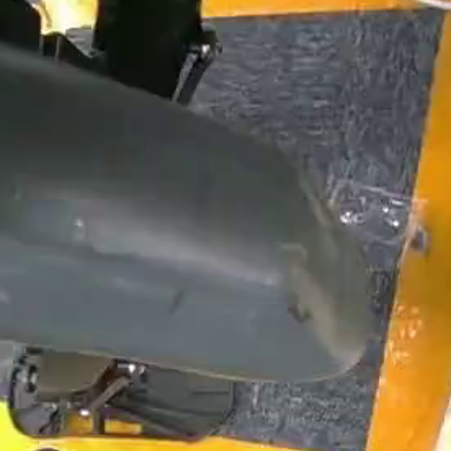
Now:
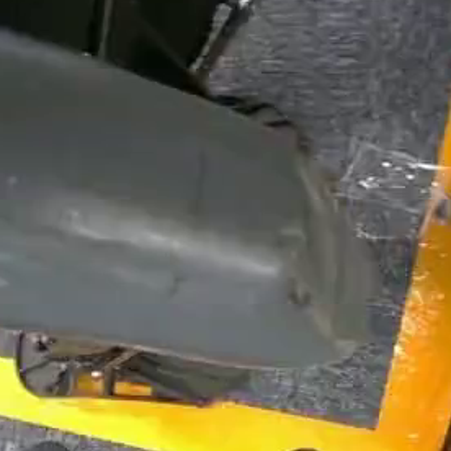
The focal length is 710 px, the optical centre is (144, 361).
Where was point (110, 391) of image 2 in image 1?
[100, 430]
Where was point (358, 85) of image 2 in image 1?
[333, 125]
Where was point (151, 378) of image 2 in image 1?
[140, 415]
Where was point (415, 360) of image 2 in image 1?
[400, 389]
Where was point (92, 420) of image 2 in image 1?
out of view
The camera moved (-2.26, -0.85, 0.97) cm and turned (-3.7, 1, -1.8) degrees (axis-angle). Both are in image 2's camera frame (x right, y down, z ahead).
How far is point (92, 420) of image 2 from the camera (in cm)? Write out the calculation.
Same point in image 1: out of view, so can't triangulate
Depth by eye ~ 69.7 cm
